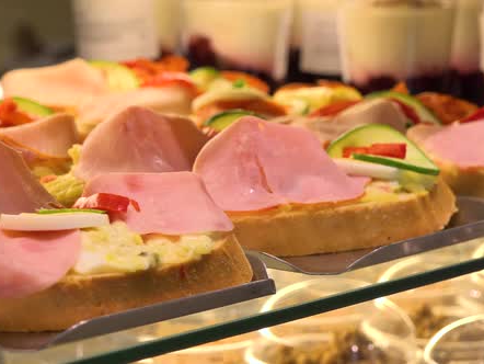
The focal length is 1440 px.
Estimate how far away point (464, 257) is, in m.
0.585
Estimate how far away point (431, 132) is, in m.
0.718
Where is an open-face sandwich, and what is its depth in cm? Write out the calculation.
Position in the image: (321, 189)
Endpoints: (194, 171), (452, 202)
Apparent size = √((452 − 194)² + (202 − 171)²) = 260 px
Actual size ≈ 11.2 cm
Distance = focal length × actual size ÷ apparent size = 1440 × 11.2 ÷ 260 = 62.0 cm
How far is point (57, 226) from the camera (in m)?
0.532
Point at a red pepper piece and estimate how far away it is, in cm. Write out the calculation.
Position in the image: (106, 203)
Endpoints: (76, 202), (138, 204)
Apparent size = √((138 − 76)² + (204 − 202)²) = 62 px
Actual size ≈ 2.4 cm
Distance = focal length × actual size ÷ apparent size = 1440 × 2.4 ÷ 62 = 55.7 cm
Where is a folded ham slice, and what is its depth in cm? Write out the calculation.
Position in the image: (271, 167)
Endpoints: (196, 160), (360, 182)
Apparent size = √((360 − 196)² + (182 − 160)²) = 165 px
Actual size ≈ 7.1 cm
Distance = focal length × actual size ÷ apparent size = 1440 × 7.1 ÷ 165 = 62.0 cm
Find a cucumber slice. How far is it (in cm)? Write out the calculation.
Position in the image: (383, 136)
Endpoints: (338, 137), (438, 168)
Apparent size = √((438 − 338)² + (168 − 137)²) = 105 px
Actual size ≈ 4.8 cm
Distance = focal length × actual size ÷ apparent size = 1440 × 4.8 ÷ 105 = 65.8 cm
